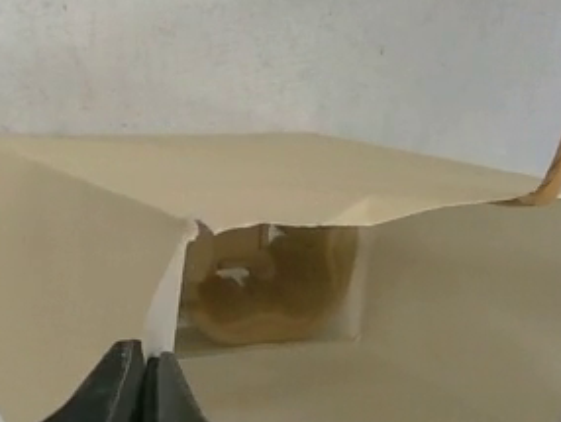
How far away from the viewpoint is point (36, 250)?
23.6 cm

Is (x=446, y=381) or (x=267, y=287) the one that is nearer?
(x=446, y=381)

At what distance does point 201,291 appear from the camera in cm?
40.3

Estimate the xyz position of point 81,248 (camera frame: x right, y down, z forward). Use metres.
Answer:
(-0.052, 0.010, 0.196)

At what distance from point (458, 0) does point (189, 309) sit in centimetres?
25.9

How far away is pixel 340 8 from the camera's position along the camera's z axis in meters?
0.459

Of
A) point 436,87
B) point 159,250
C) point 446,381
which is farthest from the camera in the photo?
point 436,87

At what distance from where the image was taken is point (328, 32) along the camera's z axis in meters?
0.458

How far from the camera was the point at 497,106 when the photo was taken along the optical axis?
538 mm

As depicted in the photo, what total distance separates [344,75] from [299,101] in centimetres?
3.4

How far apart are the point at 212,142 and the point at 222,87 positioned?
4.4 centimetres

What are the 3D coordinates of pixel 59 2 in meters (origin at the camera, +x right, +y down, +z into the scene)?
(-0.107, -0.101, 0.372)

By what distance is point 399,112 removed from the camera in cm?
49.6

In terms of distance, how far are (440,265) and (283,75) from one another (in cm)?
14.2

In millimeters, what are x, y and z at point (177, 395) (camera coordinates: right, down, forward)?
(-15, 27, 112)

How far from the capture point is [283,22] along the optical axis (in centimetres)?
44.1

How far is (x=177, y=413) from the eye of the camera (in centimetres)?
10.4

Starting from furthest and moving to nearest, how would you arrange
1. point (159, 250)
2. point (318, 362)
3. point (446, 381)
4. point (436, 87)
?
1. point (436, 87)
2. point (318, 362)
3. point (446, 381)
4. point (159, 250)

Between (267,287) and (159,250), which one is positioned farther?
(267,287)

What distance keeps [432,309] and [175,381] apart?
0.285 metres

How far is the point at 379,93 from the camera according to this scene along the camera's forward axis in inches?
19.09

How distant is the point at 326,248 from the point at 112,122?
0.441ft
